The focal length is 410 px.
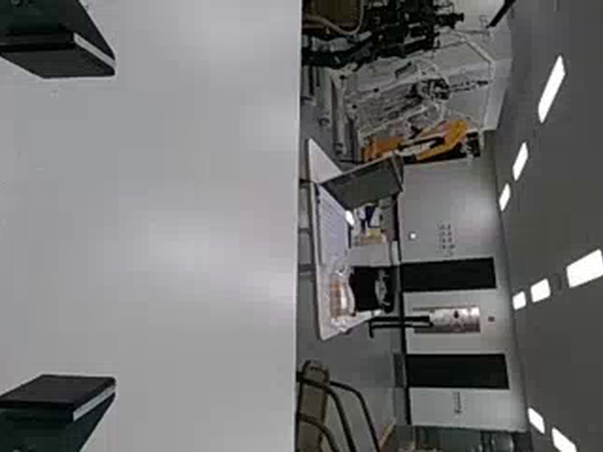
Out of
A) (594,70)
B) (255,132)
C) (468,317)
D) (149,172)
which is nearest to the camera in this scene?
(149,172)

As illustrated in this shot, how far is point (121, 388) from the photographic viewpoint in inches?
11.38

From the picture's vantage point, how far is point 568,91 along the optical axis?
463.1 centimetres

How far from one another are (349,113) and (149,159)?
519.5cm

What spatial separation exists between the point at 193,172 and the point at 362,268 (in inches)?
49.52

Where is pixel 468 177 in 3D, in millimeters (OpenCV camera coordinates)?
(3461, -1000, 8384)

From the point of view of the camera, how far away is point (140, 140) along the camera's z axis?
32.3 centimetres

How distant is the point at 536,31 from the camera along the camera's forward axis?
551.4cm

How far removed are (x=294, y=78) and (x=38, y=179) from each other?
0.60m

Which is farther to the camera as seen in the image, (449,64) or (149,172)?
(449,64)

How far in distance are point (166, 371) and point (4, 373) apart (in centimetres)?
13.6

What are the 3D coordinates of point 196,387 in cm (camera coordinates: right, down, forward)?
(-9.6, 14.7, 37.6)

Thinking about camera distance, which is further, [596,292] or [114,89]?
[596,292]

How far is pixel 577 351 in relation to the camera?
16.652 feet

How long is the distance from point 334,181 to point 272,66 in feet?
2.05

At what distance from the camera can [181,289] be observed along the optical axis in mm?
363

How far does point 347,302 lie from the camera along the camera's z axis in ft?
4.42

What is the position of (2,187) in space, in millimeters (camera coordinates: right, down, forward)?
(-157, -20, 218)

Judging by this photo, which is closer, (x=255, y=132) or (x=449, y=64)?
(x=255, y=132)

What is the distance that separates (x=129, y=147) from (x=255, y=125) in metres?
0.27

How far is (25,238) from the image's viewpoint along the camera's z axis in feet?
0.75

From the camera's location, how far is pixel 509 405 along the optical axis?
27.474ft

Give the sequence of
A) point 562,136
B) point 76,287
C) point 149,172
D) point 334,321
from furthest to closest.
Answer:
point 562,136
point 334,321
point 149,172
point 76,287
